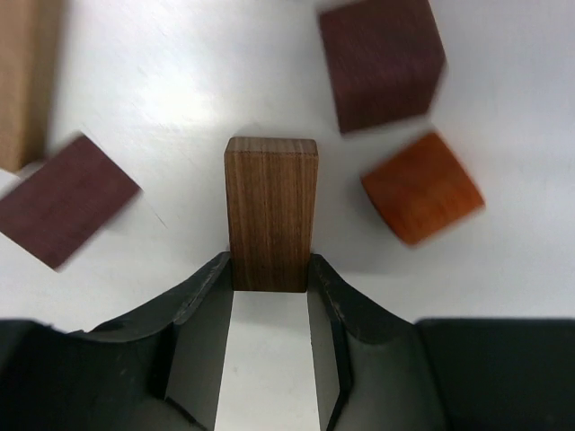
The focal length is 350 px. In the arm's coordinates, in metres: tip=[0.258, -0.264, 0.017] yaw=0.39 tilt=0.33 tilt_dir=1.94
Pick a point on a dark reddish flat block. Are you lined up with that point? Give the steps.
Dark reddish flat block: at (63, 202)
Going straight down, the gripper lands at: (271, 260)
Offset right in the image ≈ -0.071 m
Offset up in the image ≈ 0.035 m
Image right, in the arm's axes = (cos(yaw), sin(yaw)) = (cos(0.39), sin(0.39)) = (0.925, 0.380)
Image up, in the arm's axes = (-sin(yaw), cos(yaw)) = (-0.380, 0.925)
Move = offset right * image right + offset up * image up = -0.071 * (0.925, 0.380) + 0.035 * (-0.380, 0.925) = (-0.079, 0.005) m
Target = tip + move = (0.258, -0.264) + (-0.079, 0.005) = (0.179, -0.259) m
Length of the move = sqrt((-0.079)^2 + 0.005^2) = 0.079 m
Lined up (within 0.02 m)? 0.079 >= 0.02, so no
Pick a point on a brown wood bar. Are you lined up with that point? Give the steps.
Brown wood bar: at (270, 211)
Going straight down, the gripper lands at: (271, 260)
Offset right in the image ≈ 0.000 m
Offset up in the image ≈ 0.031 m
Image right, in the arm's axes = (cos(yaw), sin(yaw)) = (cos(0.39), sin(0.39)) = (0.925, 0.380)
Image up, in the arm's axes = (-sin(yaw), cos(yaw)) = (-0.380, 0.925)
Move = offset right * image right + offset up * image up = 0.000 * (0.925, 0.380) + 0.031 * (-0.380, 0.925) = (-0.012, 0.029) m
Target = tip + move = (0.258, -0.264) + (-0.012, 0.029) = (0.246, -0.235) m
Length of the move = sqrt((-0.012)^2 + 0.029^2) = 0.031 m
Lined up (within 0.02 m)? 0.031 >= 0.02, so no
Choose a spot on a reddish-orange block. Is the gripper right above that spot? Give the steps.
Reddish-orange block: at (422, 188)
Going straight down, the gripper lands at: (271, 260)
Offset right in the image ≈ 0.050 m
Offset up in the image ≈ 0.042 m
Image right, in the arm's axes = (cos(yaw), sin(yaw)) = (cos(0.39), sin(0.39)) = (0.925, 0.380)
Image up, in the arm's axes = (-sin(yaw), cos(yaw)) = (-0.380, 0.925)
Move = offset right * image right + offset up * image up = 0.050 * (0.925, 0.380) + 0.042 * (-0.380, 0.925) = (0.030, 0.058) m
Target = tip + move = (0.258, -0.264) + (0.030, 0.058) = (0.288, -0.206) m
Length of the move = sqrt(0.030^2 + 0.058^2) = 0.065 m
Lined up (within 0.02 m)? 0.065 >= 0.02, so no
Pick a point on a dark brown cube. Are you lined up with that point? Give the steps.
Dark brown cube: at (382, 58)
Going straight down, the gripper lands at: (271, 260)
Offset right in the image ≈ 0.031 m
Offset up in the image ≈ 0.080 m
Image right, in the arm's axes = (cos(yaw), sin(yaw)) = (cos(0.39), sin(0.39)) = (0.925, 0.380)
Image up, in the arm's axes = (-sin(yaw), cos(yaw)) = (-0.380, 0.925)
Move = offset right * image right + offset up * image up = 0.031 * (0.925, 0.380) + 0.080 * (-0.380, 0.925) = (-0.002, 0.086) m
Target = tip + move = (0.258, -0.264) + (-0.002, 0.086) = (0.256, -0.178) m
Length of the move = sqrt((-0.002)^2 + 0.086^2) = 0.086 m
Lined up (within 0.02 m)? 0.086 >= 0.02, so no
